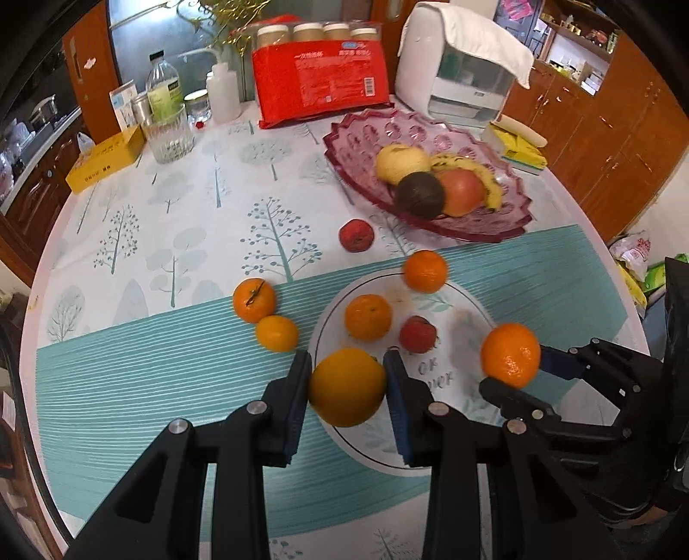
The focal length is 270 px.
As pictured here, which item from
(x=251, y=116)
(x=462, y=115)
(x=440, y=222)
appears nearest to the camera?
(x=440, y=222)

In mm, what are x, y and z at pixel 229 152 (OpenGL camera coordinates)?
(-185, 228, -361)

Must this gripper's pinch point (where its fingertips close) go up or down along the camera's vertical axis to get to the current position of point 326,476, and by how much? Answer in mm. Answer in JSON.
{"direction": "down", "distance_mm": 116}

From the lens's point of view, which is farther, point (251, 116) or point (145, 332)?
point (251, 116)

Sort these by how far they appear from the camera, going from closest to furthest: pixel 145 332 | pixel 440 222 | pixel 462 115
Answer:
pixel 145 332
pixel 440 222
pixel 462 115

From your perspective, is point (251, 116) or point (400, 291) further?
point (251, 116)

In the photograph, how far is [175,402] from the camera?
0.19 meters

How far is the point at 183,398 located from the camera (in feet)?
0.63

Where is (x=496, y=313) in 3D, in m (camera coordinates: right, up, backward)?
(0.175, -0.025, -0.265)

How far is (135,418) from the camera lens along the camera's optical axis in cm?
17.4

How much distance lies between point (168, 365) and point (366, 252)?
0.23 metres

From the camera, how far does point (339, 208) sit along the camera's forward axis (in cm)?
31.4

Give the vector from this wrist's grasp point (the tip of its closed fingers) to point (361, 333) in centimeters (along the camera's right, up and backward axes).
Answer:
(1.6, 0.0, -8.7)

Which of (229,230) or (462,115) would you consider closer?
(229,230)

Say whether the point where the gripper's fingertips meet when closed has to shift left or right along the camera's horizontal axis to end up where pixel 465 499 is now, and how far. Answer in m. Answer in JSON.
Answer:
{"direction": "right", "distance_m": 0.027}

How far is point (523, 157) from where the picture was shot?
40.9 centimetres

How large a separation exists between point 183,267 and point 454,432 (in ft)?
0.96

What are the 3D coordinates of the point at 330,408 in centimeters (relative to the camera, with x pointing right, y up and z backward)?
(-0.5, -4.6, -9.8)

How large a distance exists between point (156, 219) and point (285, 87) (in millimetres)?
298

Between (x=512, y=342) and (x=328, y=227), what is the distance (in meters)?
0.23

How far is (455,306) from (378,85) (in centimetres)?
47.1

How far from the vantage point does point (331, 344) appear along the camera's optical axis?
23.3cm

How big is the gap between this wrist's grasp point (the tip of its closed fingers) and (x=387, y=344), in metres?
0.12

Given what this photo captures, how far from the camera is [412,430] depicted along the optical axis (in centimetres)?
6.9

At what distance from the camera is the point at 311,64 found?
33.1 centimetres

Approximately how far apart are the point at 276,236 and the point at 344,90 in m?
0.35

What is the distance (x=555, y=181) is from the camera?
1.507ft
